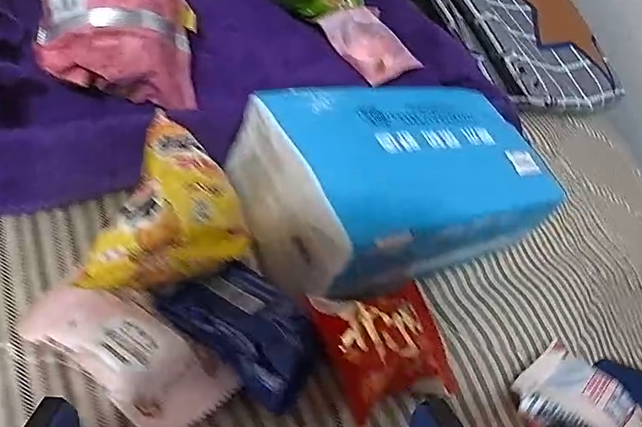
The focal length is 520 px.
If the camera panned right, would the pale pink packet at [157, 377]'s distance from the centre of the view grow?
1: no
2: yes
2
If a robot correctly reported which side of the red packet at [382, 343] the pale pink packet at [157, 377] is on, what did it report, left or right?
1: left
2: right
1
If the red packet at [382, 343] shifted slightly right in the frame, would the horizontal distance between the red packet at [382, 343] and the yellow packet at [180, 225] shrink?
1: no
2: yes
1
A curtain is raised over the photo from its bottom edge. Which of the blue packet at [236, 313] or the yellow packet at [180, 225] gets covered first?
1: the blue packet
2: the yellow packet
1
